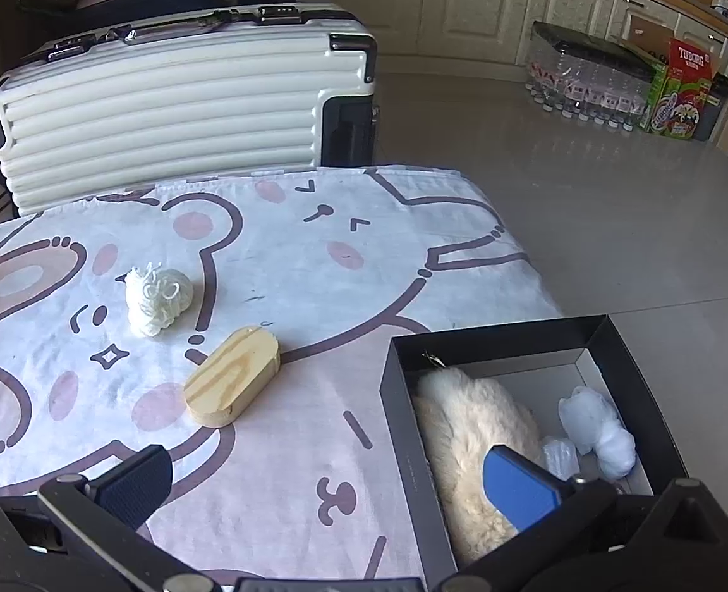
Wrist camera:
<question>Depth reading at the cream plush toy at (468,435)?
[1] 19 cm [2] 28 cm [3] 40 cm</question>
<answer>[2]</answer>
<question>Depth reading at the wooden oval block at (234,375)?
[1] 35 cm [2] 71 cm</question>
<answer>[1]</answer>
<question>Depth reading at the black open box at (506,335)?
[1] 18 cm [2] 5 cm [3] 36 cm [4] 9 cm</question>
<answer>[3]</answer>
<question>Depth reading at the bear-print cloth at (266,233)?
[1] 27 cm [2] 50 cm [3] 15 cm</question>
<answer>[2]</answer>
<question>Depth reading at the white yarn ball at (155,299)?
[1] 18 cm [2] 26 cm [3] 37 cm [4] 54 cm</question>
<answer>[3]</answer>
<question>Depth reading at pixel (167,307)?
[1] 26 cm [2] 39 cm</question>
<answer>[2]</answer>
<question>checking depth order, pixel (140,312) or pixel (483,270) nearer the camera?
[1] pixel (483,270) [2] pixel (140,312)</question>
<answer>[2]</answer>
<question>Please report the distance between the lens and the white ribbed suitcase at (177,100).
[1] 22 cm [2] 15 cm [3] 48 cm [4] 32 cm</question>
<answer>[3]</answer>
